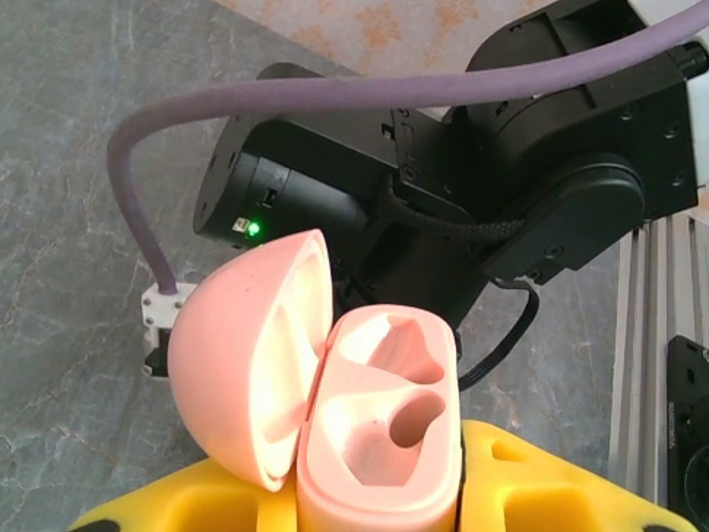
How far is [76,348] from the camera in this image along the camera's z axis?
35.2 centimetres

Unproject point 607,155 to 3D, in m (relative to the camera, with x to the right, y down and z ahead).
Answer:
(0.077, -0.034, 0.171)

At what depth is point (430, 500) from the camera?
6.5 centimetres

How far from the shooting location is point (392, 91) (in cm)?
12.5

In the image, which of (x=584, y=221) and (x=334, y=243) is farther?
(x=334, y=243)

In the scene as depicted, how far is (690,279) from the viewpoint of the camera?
586 millimetres

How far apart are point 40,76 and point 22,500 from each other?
35.9 cm

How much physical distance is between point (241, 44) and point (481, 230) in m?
0.512

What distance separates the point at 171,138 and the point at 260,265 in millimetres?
448

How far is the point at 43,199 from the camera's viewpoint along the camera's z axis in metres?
0.413

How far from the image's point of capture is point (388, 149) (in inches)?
7.81

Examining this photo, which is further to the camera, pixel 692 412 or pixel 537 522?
pixel 692 412

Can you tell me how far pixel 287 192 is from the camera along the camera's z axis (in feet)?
0.644

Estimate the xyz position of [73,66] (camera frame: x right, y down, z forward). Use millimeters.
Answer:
(-252, -179, 514)

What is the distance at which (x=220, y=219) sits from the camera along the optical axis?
0.198 m

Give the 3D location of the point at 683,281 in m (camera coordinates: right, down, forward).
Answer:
(0.339, 0.016, 0.581)

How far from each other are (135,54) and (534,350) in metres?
0.456

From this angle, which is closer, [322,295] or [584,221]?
[322,295]

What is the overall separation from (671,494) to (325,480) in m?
0.438

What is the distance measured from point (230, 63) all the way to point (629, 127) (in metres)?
0.499

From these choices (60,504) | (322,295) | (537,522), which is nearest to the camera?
(537,522)

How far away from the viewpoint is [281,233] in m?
0.204

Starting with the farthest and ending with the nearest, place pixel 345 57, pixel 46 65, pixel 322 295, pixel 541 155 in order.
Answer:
pixel 345 57, pixel 46 65, pixel 541 155, pixel 322 295
